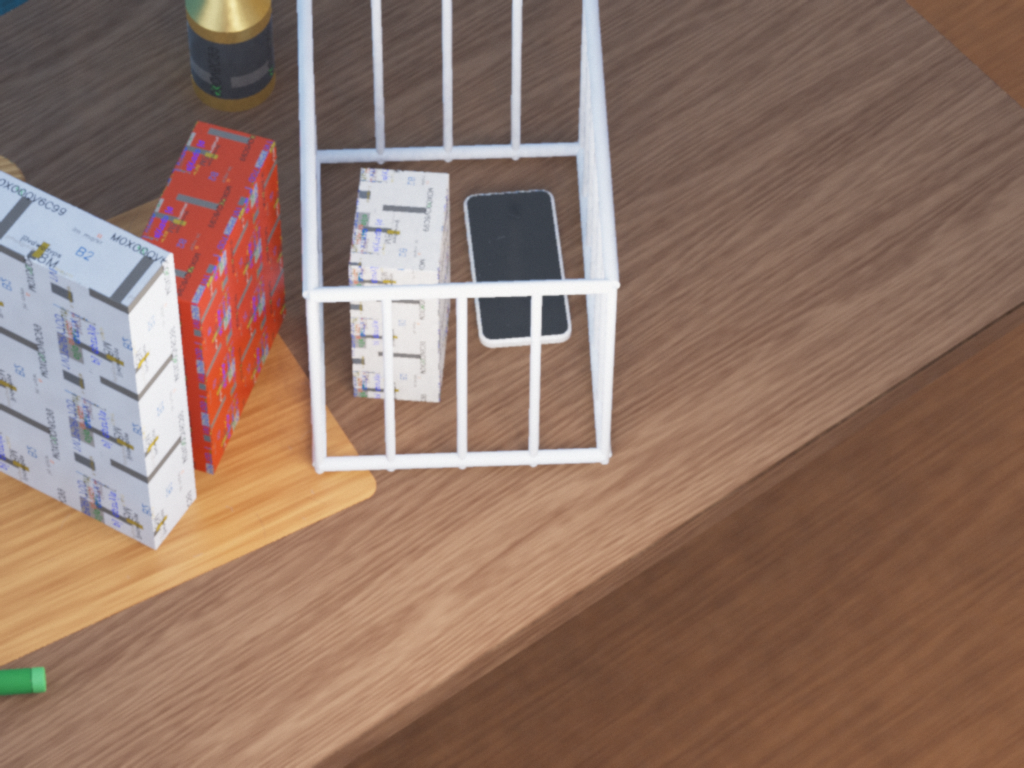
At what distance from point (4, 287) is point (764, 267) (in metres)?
0.64

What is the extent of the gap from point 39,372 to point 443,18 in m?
0.43

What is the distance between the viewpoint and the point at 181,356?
112.97 inches

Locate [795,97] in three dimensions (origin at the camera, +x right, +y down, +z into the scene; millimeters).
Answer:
(225, -228, 3245)

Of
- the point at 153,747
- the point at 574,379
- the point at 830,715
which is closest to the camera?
the point at 153,747

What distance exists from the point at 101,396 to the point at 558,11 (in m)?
0.63

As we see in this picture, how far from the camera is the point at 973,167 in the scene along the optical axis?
126.15 inches

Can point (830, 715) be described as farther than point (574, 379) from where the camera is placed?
Yes

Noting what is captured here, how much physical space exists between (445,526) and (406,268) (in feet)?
0.66

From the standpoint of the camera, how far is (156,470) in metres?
2.92

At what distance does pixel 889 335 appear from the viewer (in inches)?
122.31

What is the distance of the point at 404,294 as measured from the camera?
2.85 meters

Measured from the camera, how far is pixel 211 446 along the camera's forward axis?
2996mm

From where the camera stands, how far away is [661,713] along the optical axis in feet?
12.09

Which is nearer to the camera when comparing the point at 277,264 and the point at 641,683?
the point at 277,264

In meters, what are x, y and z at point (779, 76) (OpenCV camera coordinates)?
(0.213, -0.245, 3.258)

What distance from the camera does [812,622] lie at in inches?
147.41

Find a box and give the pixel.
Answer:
(222,274)
